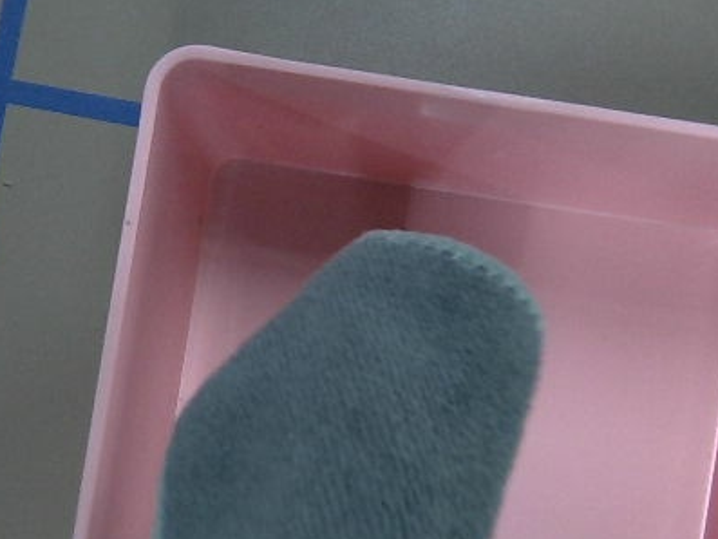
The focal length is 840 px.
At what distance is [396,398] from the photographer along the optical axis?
17.6 cm

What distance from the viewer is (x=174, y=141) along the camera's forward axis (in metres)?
0.274

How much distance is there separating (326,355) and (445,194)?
180mm

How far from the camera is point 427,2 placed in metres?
0.359

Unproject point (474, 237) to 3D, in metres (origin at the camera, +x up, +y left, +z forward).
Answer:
(0.013, -0.048, 0.352)

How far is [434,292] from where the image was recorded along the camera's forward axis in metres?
0.188

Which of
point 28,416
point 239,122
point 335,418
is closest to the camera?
point 335,418

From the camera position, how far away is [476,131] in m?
0.282

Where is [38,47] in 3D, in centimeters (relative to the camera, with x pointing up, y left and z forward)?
(9.2, 13.3, 34.5)

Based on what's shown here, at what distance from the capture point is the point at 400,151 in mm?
311

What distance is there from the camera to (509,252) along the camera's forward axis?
353mm

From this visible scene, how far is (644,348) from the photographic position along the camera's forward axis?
0.355 metres

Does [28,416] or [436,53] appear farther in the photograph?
[436,53]

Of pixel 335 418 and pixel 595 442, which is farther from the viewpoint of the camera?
pixel 595 442

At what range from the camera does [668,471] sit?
35.1cm

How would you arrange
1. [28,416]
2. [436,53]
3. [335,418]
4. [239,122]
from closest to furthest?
[335,418] → [239,122] → [28,416] → [436,53]

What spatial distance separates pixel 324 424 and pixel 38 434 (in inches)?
8.04

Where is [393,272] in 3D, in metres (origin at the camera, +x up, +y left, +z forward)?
(-0.001, -0.008, 0.192)

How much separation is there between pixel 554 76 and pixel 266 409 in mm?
230

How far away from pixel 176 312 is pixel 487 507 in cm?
17.7

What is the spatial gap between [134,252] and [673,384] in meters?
0.235

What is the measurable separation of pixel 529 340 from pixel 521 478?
174mm
